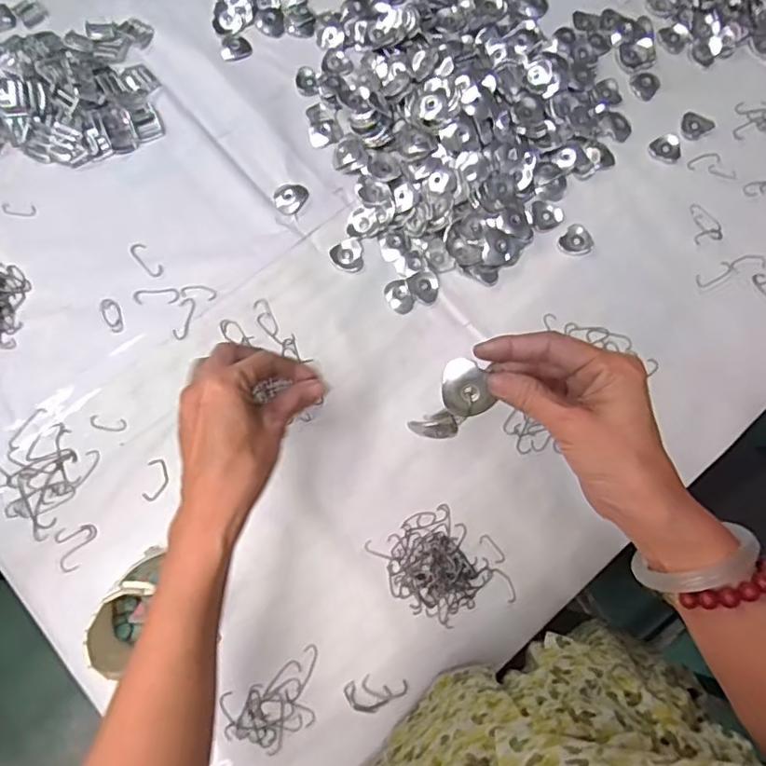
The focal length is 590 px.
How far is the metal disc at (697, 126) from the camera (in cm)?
68.3
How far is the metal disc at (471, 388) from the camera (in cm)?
34.1
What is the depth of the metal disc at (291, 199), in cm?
65.0
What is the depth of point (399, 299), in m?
0.625
